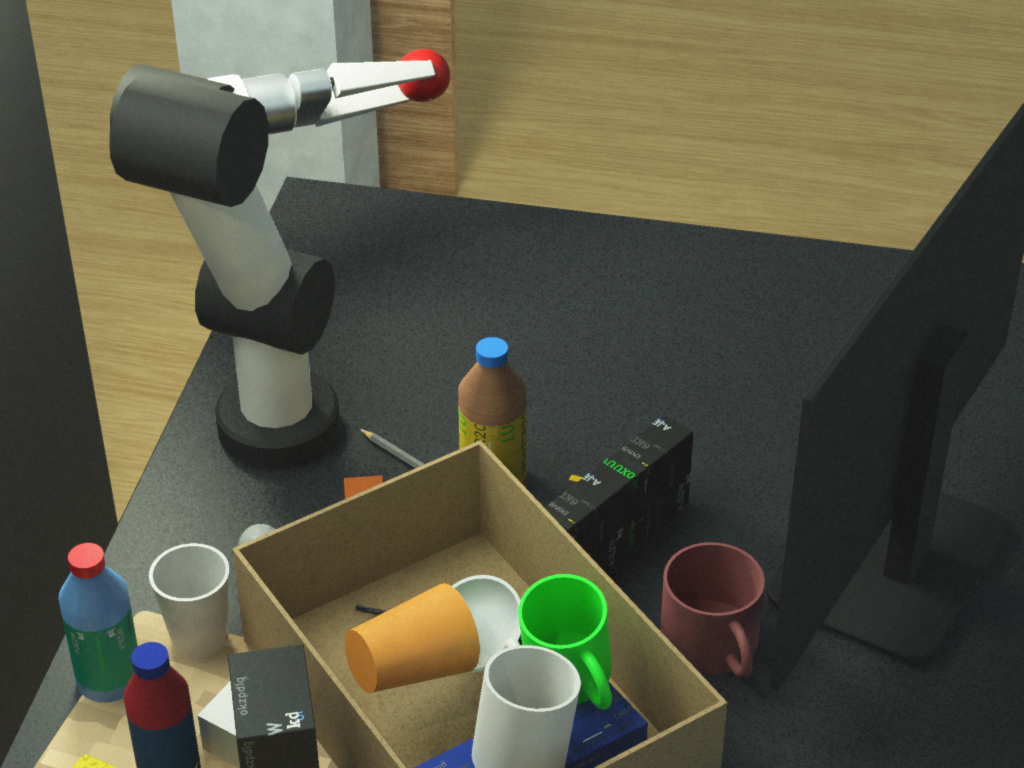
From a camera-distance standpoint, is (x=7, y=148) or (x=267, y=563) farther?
(x=7, y=148)

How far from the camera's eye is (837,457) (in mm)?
1706

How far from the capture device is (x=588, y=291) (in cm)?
234.5

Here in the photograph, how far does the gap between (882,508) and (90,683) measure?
72.6cm

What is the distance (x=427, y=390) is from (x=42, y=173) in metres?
0.64

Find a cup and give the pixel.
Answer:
(192, 597)

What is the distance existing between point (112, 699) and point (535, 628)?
0.39 m

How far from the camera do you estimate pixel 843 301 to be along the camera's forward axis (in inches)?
91.75

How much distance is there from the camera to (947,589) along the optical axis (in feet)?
6.53

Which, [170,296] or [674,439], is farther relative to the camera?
[170,296]

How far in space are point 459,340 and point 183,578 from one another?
47.7 cm

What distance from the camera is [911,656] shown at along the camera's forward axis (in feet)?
6.33

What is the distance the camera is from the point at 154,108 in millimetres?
1793

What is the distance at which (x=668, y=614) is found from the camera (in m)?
1.91

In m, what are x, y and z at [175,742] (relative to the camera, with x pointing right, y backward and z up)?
(-0.282, -1.773, -0.300)

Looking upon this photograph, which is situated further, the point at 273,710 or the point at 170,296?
the point at 170,296

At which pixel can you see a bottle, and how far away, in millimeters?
(97,625), 1832 millimeters

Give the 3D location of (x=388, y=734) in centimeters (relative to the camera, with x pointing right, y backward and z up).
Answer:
(-10.9, -186.5, -30.9)

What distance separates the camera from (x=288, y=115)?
2.22 meters
